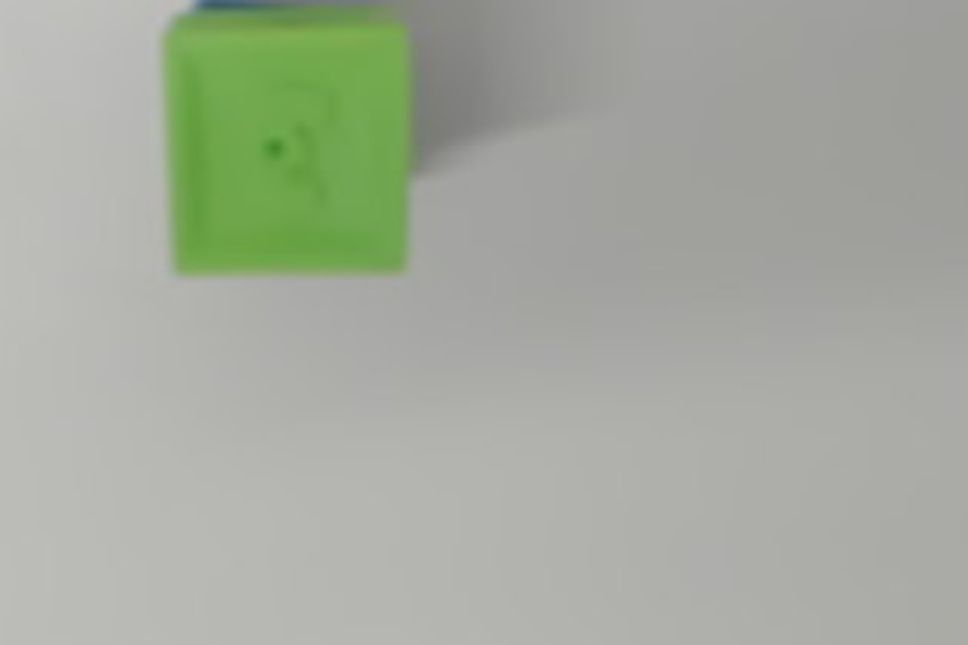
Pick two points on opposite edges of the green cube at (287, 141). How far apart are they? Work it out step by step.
Physical size ≈ 5.4 cm
Endpoints: (169, 141), (411, 141)
Size in pixels = 411 - 169 = 242 px
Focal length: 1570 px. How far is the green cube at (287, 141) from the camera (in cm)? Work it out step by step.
Depth = focal length × physical size / size in pixels = 1570 × 5.4 / 242 = 35.0 cm
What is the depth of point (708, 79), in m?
0.45
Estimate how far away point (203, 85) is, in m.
0.35
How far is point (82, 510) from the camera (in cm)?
48.8
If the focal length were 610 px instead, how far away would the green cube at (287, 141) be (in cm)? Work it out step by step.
Depth = focal length × physical size / size in pixels = 610 × 5.4 / 242 = 13.6 cm
